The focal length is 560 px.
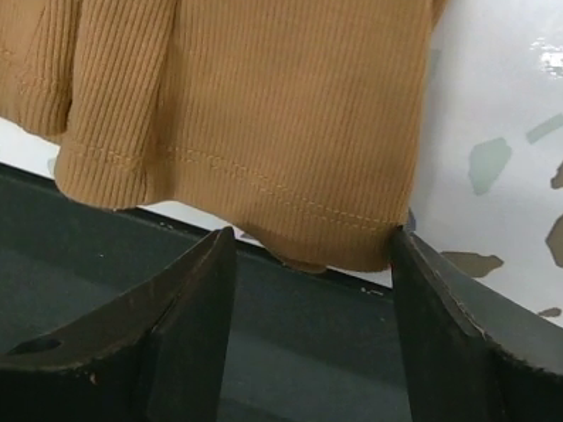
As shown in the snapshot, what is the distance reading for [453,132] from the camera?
5.57 inches

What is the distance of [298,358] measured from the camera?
19.0cm

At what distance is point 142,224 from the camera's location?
181 millimetres

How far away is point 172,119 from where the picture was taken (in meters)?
0.15

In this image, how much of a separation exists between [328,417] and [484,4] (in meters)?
0.14

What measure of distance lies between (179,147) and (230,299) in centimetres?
4.4

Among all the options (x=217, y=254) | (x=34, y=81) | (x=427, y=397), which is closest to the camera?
(x=427, y=397)

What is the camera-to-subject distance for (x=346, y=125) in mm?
137

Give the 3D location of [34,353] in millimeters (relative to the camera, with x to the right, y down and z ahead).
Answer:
(-30, 17, 72)

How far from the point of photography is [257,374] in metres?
0.20

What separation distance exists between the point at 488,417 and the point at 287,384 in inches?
5.36

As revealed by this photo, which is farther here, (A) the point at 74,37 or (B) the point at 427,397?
(A) the point at 74,37

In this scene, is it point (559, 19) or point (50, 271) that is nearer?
point (559, 19)

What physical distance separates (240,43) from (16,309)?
0.14 metres

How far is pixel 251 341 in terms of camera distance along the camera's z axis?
19.2 cm

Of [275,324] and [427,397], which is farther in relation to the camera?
[275,324]

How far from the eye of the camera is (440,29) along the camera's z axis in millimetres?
129

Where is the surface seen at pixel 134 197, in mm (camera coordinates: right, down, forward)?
(-40, -4, 154)

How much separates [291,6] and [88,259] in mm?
112

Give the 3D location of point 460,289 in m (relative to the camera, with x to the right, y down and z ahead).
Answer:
(0.032, 0.014, 0.099)

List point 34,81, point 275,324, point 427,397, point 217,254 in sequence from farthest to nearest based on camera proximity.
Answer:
point 275,324
point 34,81
point 217,254
point 427,397

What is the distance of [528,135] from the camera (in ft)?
0.45

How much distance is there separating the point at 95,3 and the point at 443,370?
0.11 meters
